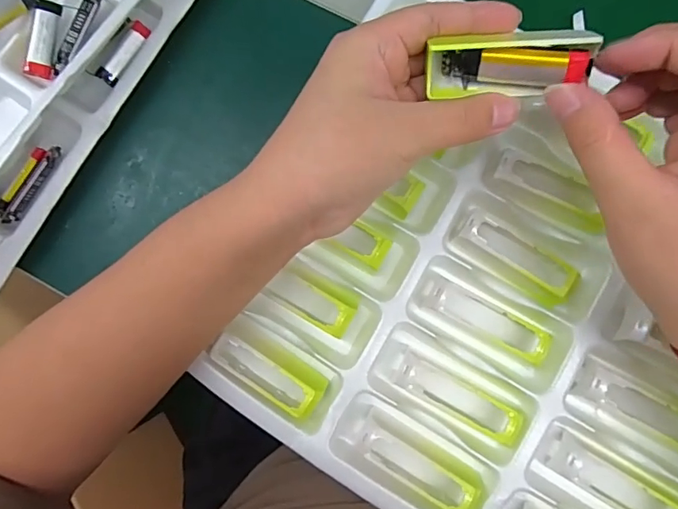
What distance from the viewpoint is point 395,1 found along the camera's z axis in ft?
1.093

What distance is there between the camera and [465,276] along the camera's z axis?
0.332 m

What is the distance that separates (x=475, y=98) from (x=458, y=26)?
1.60 inches

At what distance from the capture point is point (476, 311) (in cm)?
33.6

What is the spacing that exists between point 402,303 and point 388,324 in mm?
16

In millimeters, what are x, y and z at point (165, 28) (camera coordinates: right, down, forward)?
(-136, -176, 370)

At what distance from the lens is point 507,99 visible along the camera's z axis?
0.760 feet

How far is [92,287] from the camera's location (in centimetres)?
25.7

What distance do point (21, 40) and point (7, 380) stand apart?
0.779 feet

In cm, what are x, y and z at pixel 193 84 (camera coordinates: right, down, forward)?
(-12.0, -14.0, 39.2)

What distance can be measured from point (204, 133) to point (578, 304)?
30.6 cm

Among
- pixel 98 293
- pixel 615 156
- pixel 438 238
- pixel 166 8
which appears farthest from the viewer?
pixel 166 8

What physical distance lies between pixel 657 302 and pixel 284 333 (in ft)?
0.668

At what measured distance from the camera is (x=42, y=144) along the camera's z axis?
37.3cm

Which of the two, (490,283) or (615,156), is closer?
(615,156)

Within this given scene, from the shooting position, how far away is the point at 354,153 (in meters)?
0.213

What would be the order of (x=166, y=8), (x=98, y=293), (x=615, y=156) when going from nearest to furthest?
1. (x=615, y=156)
2. (x=98, y=293)
3. (x=166, y=8)

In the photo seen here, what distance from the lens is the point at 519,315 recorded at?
32.3 centimetres

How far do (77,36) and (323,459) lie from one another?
0.338 m

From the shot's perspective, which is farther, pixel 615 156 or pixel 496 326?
pixel 496 326

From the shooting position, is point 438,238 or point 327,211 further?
point 438,238

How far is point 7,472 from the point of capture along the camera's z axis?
0.833 ft

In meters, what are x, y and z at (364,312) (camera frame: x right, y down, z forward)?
(0.017, 0.038, 0.333)
